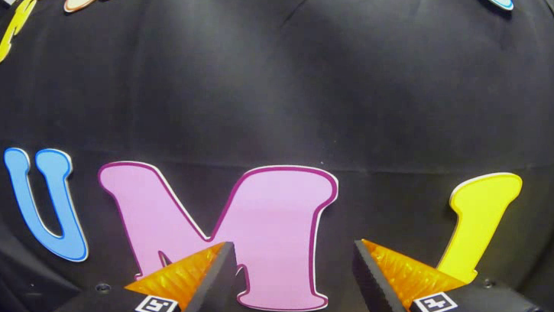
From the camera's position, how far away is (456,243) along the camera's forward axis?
0.271 meters

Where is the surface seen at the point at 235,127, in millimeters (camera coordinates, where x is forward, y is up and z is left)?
(276, 37, 47)

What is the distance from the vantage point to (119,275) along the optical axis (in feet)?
1.155

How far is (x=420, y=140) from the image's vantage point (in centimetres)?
25.5

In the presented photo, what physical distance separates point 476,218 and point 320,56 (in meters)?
0.335

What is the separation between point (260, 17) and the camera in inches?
10.22

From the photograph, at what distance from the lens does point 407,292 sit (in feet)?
0.248

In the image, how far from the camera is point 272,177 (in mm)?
275

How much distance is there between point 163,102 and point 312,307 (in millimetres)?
402

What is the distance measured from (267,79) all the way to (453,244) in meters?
0.368

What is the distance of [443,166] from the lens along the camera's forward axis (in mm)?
256

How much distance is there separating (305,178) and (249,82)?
0.138 meters

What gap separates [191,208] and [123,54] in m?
0.266

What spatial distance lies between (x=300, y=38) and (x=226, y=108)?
127 mm

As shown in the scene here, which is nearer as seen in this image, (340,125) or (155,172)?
(340,125)

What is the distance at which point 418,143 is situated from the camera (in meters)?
0.256

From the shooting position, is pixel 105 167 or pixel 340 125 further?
pixel 105 167

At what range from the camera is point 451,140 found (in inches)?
9.84

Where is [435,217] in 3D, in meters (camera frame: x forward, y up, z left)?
(0.269, -0.097, -0.208)

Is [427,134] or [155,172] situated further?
[155,172]

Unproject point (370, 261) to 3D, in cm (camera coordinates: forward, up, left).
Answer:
(11.3, -6.4, -4.8)
